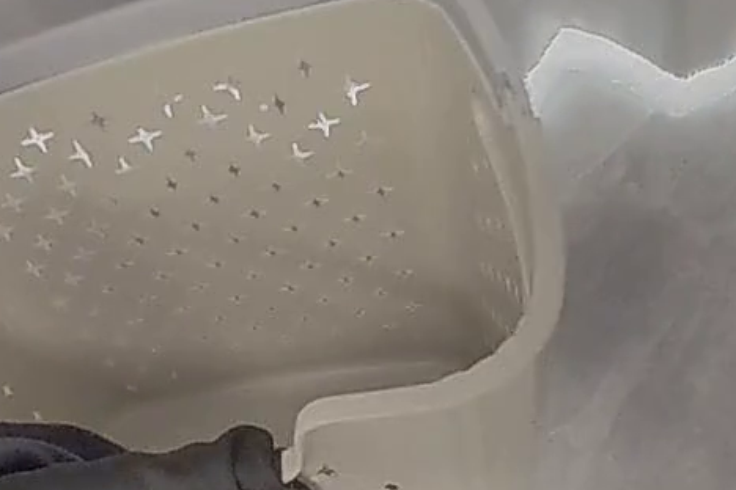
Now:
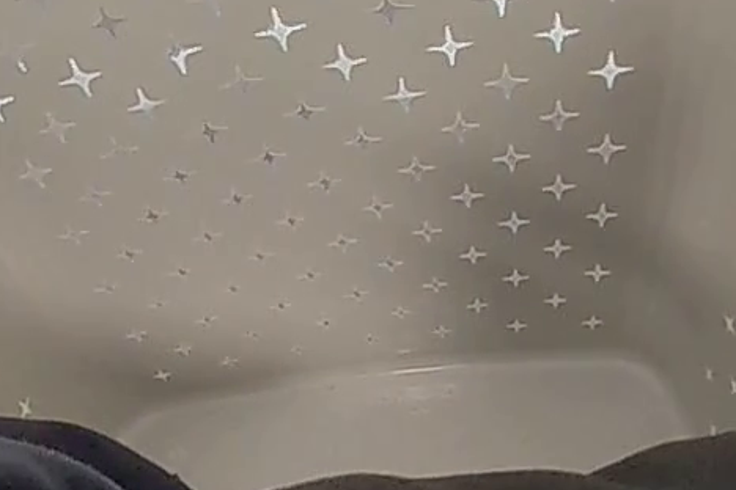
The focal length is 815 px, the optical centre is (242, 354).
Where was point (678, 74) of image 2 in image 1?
[417, 192]
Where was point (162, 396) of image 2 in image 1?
[134, 401]
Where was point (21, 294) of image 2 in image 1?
[29, 341]
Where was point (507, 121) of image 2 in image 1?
[323, 223]
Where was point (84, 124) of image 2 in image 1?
[60, 241]
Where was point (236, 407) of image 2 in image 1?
[184, 404]
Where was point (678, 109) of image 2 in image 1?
[428, 210]
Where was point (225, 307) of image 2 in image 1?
[166, 340]
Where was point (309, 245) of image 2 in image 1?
[214, 300]
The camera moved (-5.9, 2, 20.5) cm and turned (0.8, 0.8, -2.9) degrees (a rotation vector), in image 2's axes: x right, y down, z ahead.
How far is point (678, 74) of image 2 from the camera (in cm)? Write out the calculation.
Same point in image 1: (417, 192)
Lens distortion: too large to triangulate
Depth by eye ≈ 27.7 cm
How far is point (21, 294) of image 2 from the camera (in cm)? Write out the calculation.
Same point in image 1: (29, 341)
Lens distortion: small
Without the rotation = (29, 341) rotated by (-0.8, -0.8, 2.9) degrees = (17, 341)
Disparity in y = 341 - 294 = 47 px
Pixels from centre = 341 - 354 = -13 px
Depth = (focal length × move down - pixels from centre × move ahead) / disparity = (815 × 2 - (-13) × 20.5) / 47 = (1630 - (-266.5)) / 47 = 1896.5 / 47 = 40.4 cm
